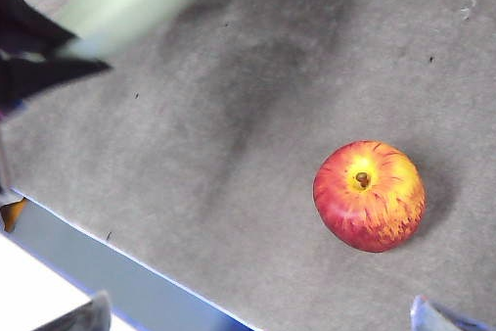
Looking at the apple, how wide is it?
about 6.6 cm
